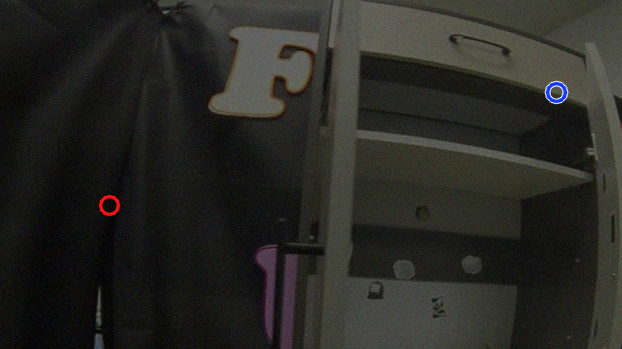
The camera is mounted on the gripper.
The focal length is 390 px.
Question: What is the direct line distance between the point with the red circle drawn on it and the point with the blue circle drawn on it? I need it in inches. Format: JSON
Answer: {"estimate_in": 35.5}

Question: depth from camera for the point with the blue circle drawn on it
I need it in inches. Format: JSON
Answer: {"estimate_in": 22.5}

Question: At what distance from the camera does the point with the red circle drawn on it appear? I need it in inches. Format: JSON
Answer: {"estimate_in": 28.2}

